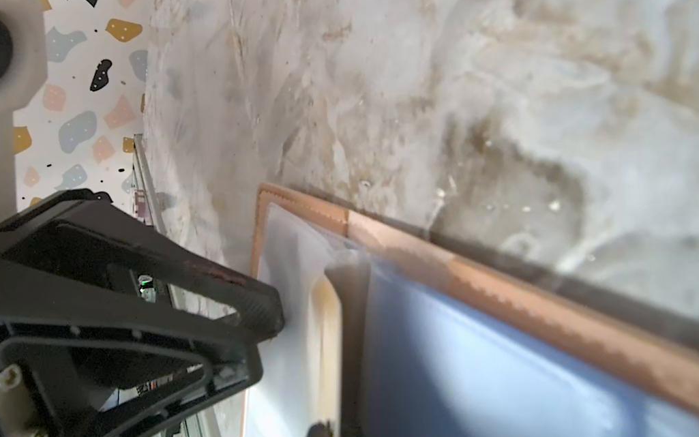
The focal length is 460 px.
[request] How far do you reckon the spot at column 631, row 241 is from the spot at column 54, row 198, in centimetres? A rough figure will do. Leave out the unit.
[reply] 19
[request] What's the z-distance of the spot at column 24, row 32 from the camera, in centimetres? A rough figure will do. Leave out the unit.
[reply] 13
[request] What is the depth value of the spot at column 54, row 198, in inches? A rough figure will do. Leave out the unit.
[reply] 7
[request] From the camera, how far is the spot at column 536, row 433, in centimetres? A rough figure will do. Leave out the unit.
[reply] 7
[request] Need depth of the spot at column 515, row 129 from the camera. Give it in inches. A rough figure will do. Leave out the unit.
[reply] 3
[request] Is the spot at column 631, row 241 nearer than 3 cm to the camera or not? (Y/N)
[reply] N
